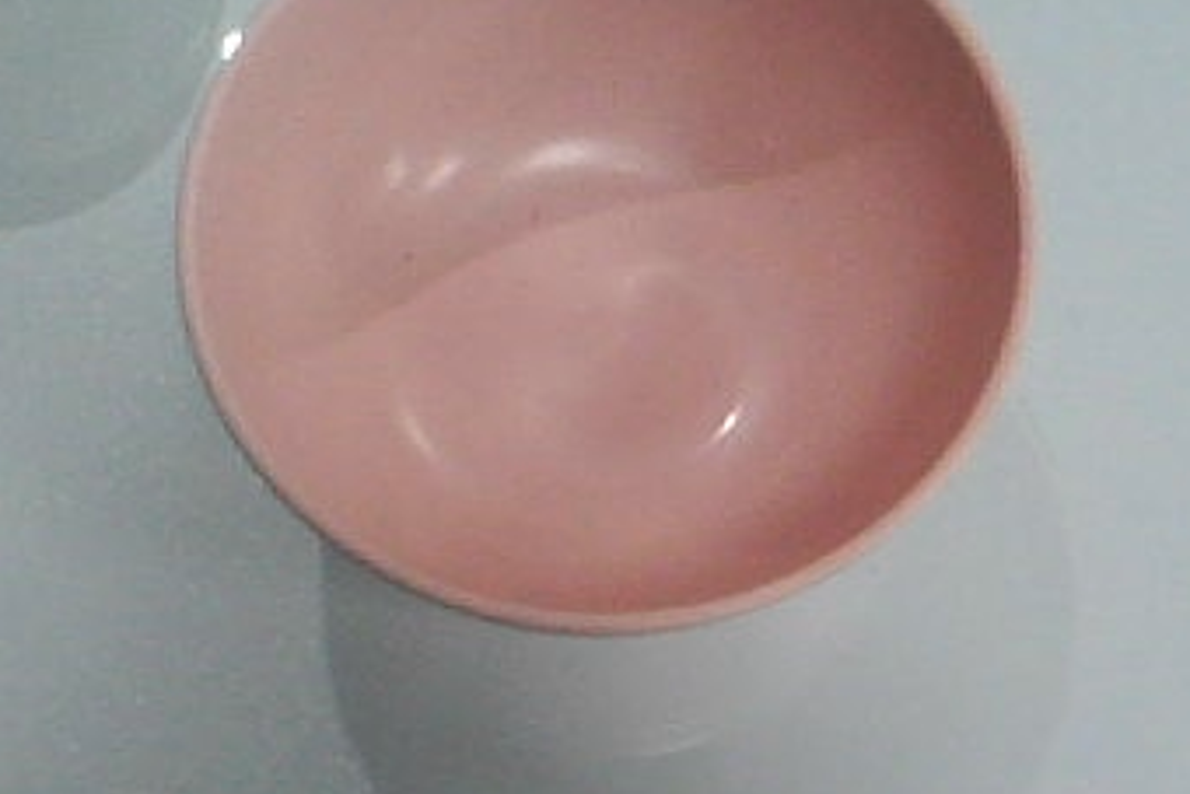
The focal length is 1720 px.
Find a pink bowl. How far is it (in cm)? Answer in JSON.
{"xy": [607, 236], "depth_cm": 32.5}
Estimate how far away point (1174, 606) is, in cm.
31.2
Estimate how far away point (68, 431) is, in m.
0.33
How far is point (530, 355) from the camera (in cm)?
32.0
